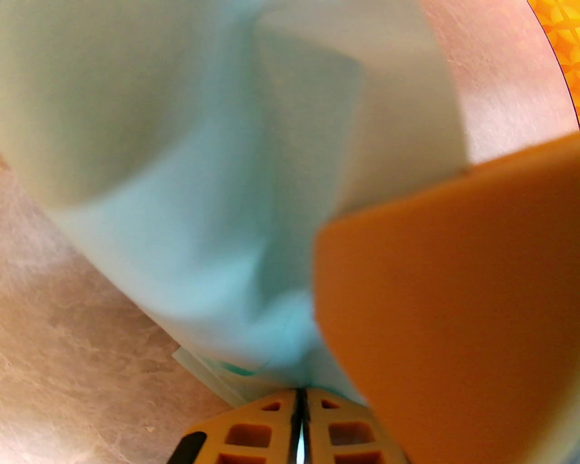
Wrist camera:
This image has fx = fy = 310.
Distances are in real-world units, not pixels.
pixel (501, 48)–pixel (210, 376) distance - 0.255 m
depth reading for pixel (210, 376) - 0.079 m
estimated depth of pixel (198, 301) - 0.072 m
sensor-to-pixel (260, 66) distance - 0.068 m
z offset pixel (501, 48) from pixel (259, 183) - 0.064 m
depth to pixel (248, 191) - 0.073 m
